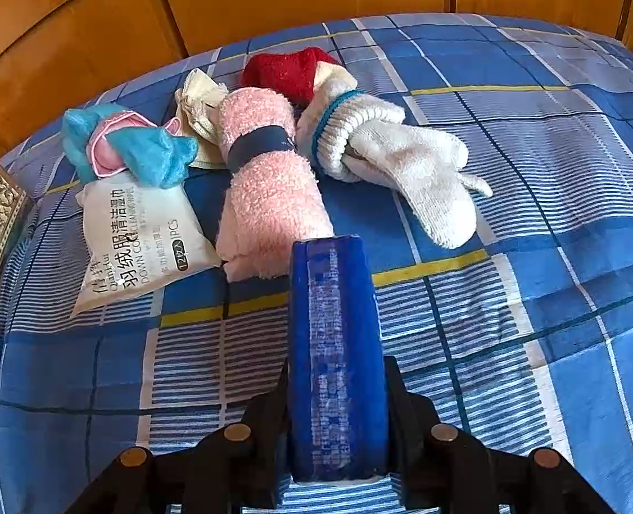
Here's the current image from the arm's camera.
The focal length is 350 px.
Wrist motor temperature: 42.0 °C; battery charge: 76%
Can you tell how far the spot at pixel x=120, y=244 is from the camera, in inches?
6.2 inches or so.
Who is nearer to the camera, the red cloth at x=285, y=73 or the white wipes packet at x=134, y=242?
It looks like the white wipes packet is nearer.
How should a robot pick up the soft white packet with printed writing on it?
Grip it gently so the soft packaging isn't torn or squashed.
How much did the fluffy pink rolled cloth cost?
Can't tell; the photo doesn't show its price.
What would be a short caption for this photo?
Gripper holding a blue block above a plaid bedspread
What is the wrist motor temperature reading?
The wrist motor temperature reads 42.0 °C.
The blue block at x=333, y=332 — depth, in inches?
The blue block at x=333, y=332 sits about 3.8 inches away.
